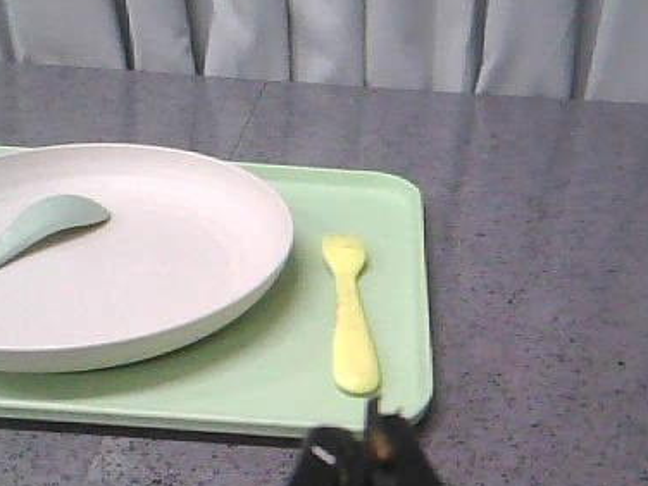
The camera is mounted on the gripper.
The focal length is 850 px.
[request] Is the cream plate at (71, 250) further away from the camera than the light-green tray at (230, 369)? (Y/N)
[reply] Y.
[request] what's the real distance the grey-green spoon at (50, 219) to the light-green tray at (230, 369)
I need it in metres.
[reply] 0.165
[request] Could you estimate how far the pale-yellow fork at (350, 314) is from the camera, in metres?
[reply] 0.442
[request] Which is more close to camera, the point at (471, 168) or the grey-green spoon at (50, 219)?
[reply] grey-green spoon at (50, 219)
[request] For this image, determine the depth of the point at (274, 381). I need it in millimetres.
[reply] 397
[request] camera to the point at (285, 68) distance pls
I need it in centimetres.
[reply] 80.6
